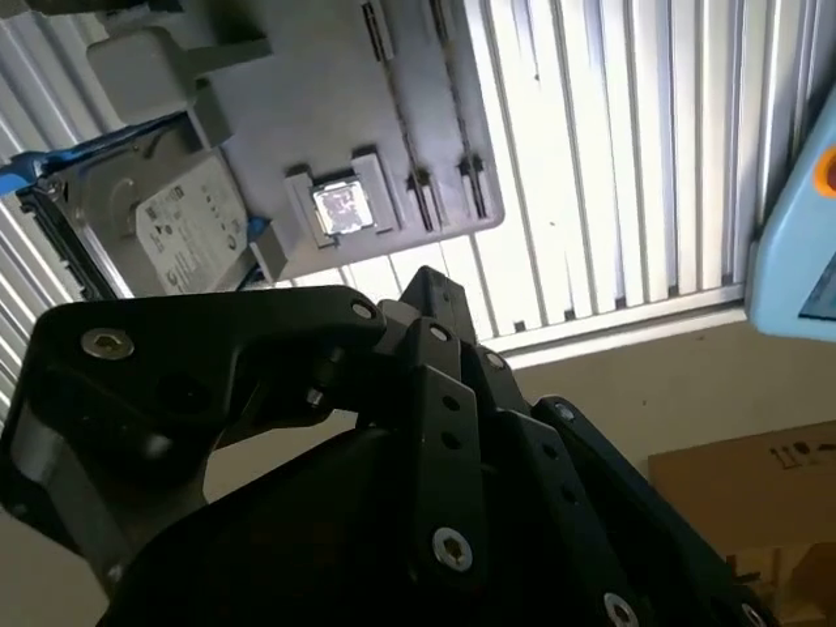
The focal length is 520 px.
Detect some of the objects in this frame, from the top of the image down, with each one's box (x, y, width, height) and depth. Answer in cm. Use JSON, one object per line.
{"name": "light blue device", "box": [747, 90, 89, 251], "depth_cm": 35.5}
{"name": "hard disk drive", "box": [21, 116, 235, 182], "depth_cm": 25.9}

